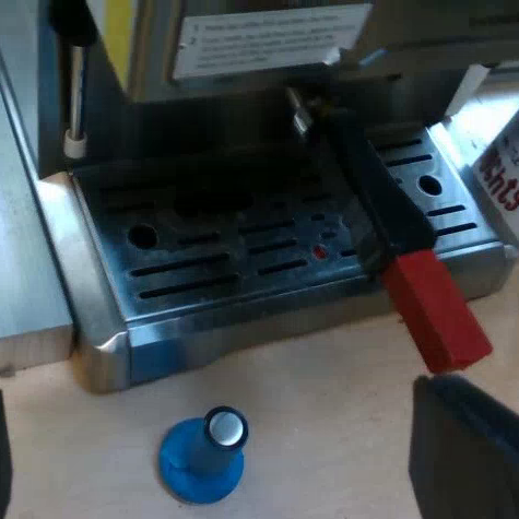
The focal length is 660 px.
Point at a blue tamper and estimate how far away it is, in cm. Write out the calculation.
Location: (202, 459)
Edge pixels: (160, 448), (243, 459)
Span in the image = √((243 - 160)² + (459 - 448)²) = 84 px
Physical span ≈ 4.9 cm
Distance = focal length × physical span / span in the image = 660 × 4.9 / 84 = 38.5 cm
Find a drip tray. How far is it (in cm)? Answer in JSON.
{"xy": [224, 254], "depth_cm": 40.8}
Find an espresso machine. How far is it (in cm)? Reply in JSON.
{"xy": [204, 210], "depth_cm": 42.1}
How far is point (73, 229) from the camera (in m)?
0.395
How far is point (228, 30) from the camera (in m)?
0.214
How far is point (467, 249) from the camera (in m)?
0.453
